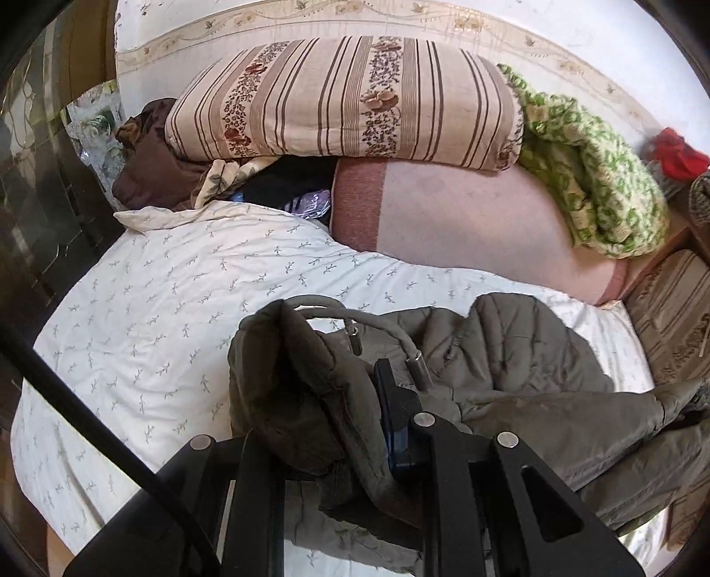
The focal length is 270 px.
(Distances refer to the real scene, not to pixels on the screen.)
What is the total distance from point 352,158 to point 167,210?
41.5 centimetres

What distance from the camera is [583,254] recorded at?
17.94 inches

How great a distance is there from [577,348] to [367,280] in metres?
0.367

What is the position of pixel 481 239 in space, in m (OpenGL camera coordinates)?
(0.253, 0.114, -0.491)

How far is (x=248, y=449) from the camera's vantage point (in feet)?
0.220

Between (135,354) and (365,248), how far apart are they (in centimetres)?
47.2

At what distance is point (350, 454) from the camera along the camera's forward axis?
0.235ft

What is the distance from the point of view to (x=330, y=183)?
0.576 meters

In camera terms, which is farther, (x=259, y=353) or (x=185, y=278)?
(x=185, y=278)

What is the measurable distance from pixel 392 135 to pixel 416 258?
0.248 metres

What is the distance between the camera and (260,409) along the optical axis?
3.06 inches

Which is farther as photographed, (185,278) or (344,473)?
(185,278)

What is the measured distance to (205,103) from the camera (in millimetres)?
399

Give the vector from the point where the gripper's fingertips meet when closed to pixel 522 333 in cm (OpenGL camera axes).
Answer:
(18.2, -0.4, -12.1)

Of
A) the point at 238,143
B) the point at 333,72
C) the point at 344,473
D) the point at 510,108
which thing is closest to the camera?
the point at 344,473

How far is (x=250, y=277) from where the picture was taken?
0.447 meters

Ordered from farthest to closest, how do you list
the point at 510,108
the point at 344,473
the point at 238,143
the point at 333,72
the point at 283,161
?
the point at 283,161 > the point at 238,143 > the point at 333,72 > the point at 510,108 > the point at 344,473

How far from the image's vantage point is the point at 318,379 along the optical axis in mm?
82

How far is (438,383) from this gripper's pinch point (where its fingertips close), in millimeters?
145

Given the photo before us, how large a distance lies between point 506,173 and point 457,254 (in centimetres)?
21.7

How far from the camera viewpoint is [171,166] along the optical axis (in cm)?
43.3

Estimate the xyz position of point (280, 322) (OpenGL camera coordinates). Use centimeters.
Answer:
(-2.3, -0.8, -8.5)

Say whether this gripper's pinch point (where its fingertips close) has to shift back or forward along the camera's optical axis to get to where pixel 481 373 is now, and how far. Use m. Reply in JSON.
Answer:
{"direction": "forward", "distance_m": 0.111}

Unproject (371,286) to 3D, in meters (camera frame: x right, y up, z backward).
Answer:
(0.032, 0.018, -0.471)

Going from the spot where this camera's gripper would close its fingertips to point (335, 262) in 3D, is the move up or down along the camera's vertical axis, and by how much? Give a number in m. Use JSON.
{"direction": "up", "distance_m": 0.098}

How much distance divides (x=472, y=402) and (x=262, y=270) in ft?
1.266
